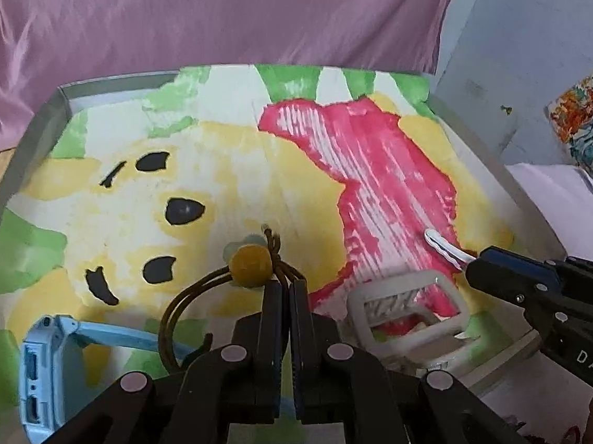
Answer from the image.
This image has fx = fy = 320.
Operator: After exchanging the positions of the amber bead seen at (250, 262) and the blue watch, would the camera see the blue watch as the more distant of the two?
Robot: yes
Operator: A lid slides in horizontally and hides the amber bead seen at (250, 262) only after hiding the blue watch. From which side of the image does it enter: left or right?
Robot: left
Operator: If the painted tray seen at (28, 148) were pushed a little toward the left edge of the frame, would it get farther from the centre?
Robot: yes
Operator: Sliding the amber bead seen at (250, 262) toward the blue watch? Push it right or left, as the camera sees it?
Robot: left
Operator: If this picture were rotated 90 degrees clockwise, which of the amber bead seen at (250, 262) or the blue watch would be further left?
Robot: the blue watch
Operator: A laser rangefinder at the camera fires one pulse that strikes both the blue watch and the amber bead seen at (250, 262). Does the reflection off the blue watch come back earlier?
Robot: yes
